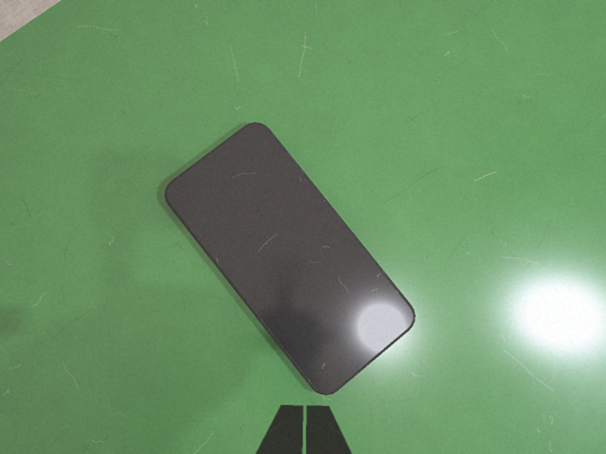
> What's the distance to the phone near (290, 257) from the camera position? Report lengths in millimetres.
Approximately 259 millimetres.
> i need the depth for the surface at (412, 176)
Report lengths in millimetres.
Approximately 275 millimetres.
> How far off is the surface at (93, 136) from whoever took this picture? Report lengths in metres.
Approximately 0.271 metres.
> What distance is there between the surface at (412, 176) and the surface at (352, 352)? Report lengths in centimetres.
Approximately 11.1 centimetres.
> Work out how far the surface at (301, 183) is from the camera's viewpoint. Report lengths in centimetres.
Approximately 26.4 centimetres.
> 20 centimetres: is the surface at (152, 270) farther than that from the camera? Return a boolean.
True
